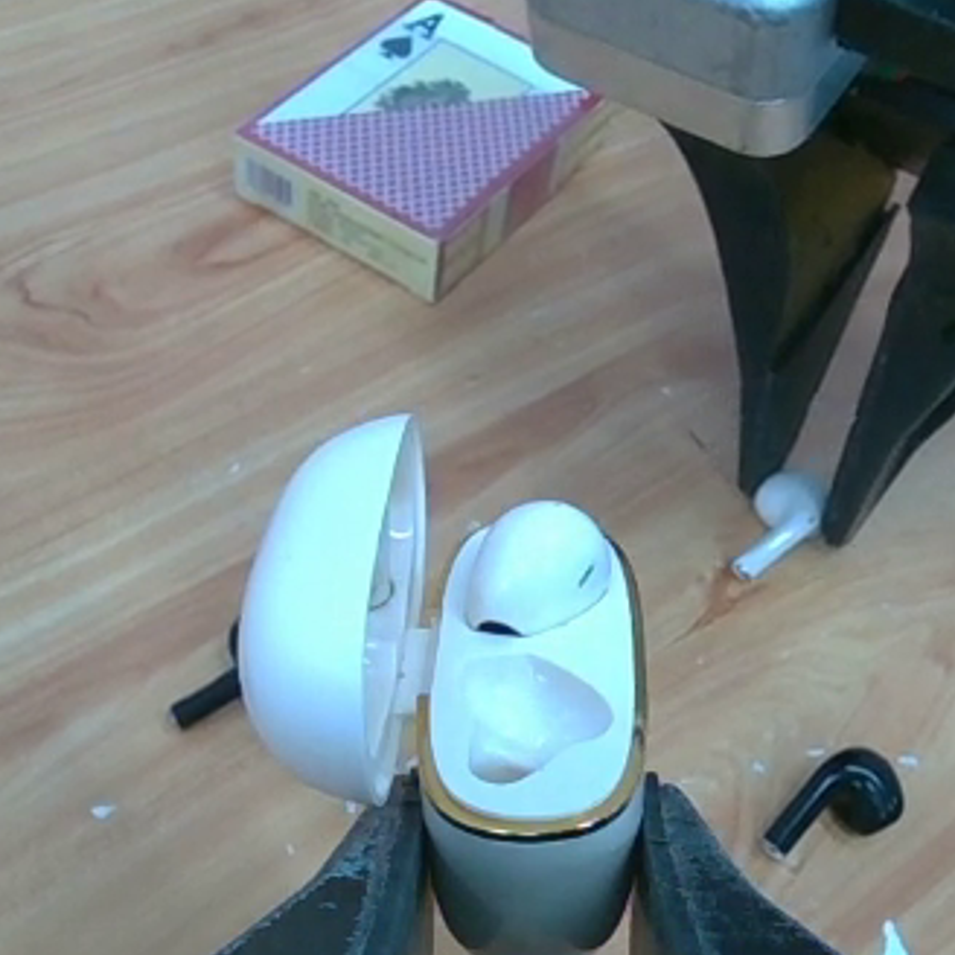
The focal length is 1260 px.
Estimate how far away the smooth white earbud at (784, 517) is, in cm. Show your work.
Actual span ~ 2.5 cm
Edge pixels: (767, 568), (800, 472)
Apparent span = sqrt((800 - 767)**2 + (568 - 472)**2) = 102 px
Distance = focal length * actual span / apparent span = 1260 * 2.5 / 102 = 30.9 cm
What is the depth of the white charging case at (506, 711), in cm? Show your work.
Actual span ~ 4.8 cm
Edge pixels: (286, 491), (634, 839)
Apparent span = sqrt((634 - 286)**2 + (839 - 491)**2) = 492 px
Distance = focal length * actual span / apparent span = 1260 * 4.8 / 492 = 12.3 cm
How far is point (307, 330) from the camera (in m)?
0.316
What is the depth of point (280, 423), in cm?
30.0
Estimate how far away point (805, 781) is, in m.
0.269
